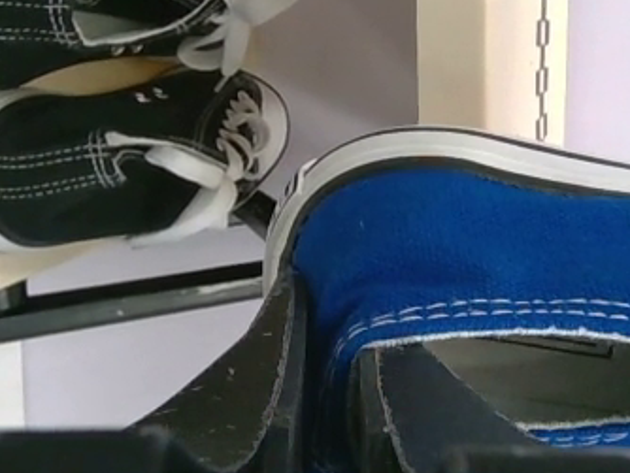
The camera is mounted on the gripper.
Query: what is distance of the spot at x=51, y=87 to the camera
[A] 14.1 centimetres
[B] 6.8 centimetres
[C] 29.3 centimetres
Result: C
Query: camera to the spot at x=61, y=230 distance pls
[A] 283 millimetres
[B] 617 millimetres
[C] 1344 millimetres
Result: A
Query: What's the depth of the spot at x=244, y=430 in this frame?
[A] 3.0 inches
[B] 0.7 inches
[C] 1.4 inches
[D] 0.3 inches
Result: A
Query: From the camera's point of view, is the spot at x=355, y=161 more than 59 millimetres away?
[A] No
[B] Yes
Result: B
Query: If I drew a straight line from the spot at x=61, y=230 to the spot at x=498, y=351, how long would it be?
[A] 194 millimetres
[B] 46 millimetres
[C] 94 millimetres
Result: A
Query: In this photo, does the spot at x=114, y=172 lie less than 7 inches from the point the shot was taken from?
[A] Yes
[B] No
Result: B
